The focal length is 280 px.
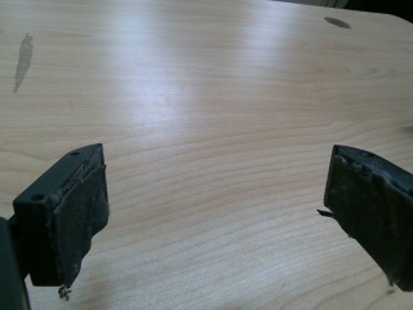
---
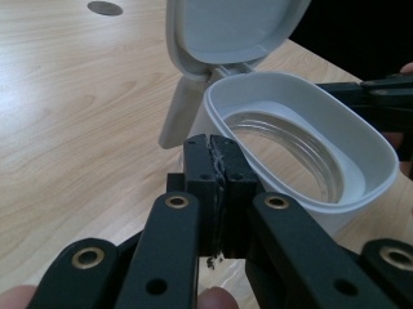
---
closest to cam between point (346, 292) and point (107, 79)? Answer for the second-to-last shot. point (346, 292)
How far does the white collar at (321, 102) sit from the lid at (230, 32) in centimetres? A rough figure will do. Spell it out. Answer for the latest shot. six centimetres
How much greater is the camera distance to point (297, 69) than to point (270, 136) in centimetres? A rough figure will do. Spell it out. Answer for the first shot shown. ten centimetres
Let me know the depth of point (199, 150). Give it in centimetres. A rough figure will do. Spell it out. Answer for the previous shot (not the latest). eighteen centimetres
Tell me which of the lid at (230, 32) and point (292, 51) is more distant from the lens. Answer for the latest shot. point (292, 51)
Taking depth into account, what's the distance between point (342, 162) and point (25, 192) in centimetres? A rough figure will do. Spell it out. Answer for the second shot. eighteen centimetres
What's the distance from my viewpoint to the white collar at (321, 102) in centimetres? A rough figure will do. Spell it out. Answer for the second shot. sixteen centimetres
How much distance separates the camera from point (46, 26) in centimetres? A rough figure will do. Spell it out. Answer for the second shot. thirty-one centimetres
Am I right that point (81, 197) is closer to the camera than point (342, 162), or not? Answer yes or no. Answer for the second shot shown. no
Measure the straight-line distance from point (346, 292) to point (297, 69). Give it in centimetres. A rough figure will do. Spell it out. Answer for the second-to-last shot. twenty-four centimetres
